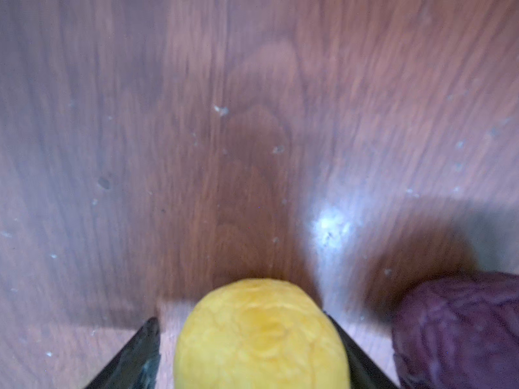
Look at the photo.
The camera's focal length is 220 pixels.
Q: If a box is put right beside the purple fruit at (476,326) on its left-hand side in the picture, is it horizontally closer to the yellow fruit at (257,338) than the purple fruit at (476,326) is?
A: yes
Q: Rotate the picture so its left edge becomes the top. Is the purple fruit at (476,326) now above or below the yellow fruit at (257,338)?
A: below
